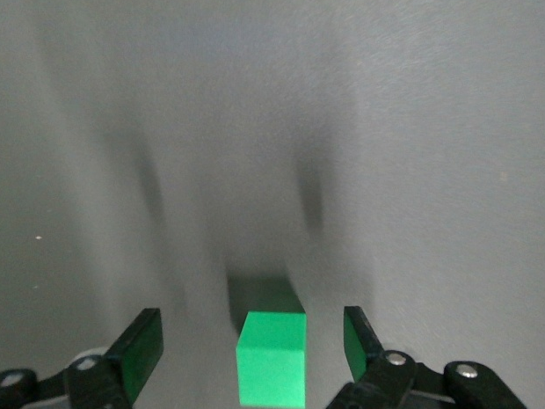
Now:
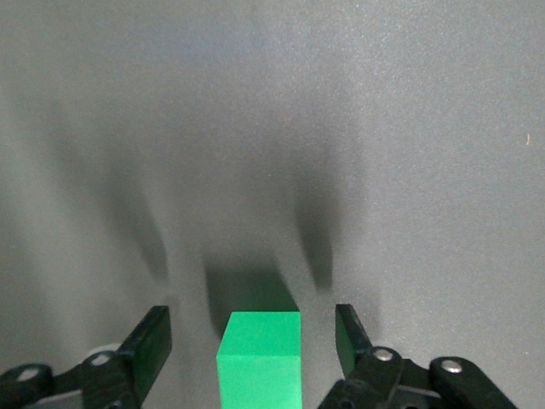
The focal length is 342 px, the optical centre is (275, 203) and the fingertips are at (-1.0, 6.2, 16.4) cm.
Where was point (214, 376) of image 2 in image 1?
[233, 365]
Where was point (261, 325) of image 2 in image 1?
[273, 323]
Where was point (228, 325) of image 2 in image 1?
[246, 322]
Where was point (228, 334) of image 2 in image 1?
[246, 330]
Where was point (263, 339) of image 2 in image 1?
[274, 335]
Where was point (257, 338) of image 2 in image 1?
[269, 334]
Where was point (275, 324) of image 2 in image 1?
[284, 323]
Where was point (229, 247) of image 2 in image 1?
[248, 257]
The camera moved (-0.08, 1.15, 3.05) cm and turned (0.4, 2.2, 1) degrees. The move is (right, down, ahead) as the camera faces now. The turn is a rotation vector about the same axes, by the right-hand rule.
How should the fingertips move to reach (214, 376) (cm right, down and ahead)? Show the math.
Match in image 1: (233, 365)
Lens distortion: small
Corrected for the turn = (233, 365) rotated by (-0.4, -2.2, -1) degrees = (222, 370)
Shift in x = 222 - 214 = 8 px, too small to triangulate
Depth by eye ~ 17.9 cm
Right of the camera = (x - centre x) * depth / focal length = (214 - 275) * 17.9 / 342 = -3.2 cm
Down from the camera = (y - centre y) * depth / focal length = (376 - 203) * 17.9 / 342 = 9.1 cm
From the fingertips = (right, down, depth) - fingertips = (-3.2, 9.1, 17.9) - (-1.0, 6.2, 16.4) = (-2.2, 2.9, 1.5) cm
Would closing now pinch that exact spot? no
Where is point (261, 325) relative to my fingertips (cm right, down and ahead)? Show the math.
Match in image 1: (273, 323)
Lens distortion: small
Corrected for the turn = (273, 323) rotated by (-0.4, -2.2, -1) degrees = (262, 326)
Shift in x = 262 - 261 = 1 px, too small to triangulate
Depth by eye ~ 15.8 cm
Right of the camera = (x - centre x) * depth / focal length = (261 - 275) * 15.8 / 342 = -0.6 cm
Down from the camera = (y - centre y) * depth / focal length = (325 - 203) * 15.8 / 342 = 5.6 cm
From the fingertips = (right, down, depth) - fingertips = (-0.6, 5.6, 15.8) - (-1.0, 6.2, 16.4) = (0.4, -0.6, -0.6) cm
Would closing now pinch that exact spot? yes
